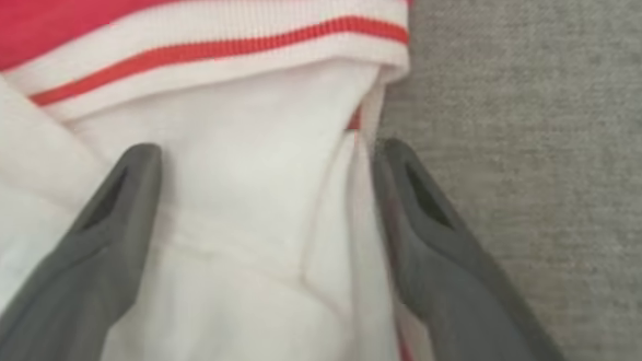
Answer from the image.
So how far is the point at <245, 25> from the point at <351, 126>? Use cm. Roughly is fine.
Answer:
3 cm
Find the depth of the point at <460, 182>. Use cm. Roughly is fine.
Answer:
10 cm
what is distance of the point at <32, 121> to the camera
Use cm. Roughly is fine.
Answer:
11 cm
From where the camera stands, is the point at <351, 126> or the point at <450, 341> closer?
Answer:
the point at <450, 341>
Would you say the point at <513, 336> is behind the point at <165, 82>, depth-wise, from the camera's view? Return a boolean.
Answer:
false
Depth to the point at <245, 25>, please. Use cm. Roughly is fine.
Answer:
11 cm
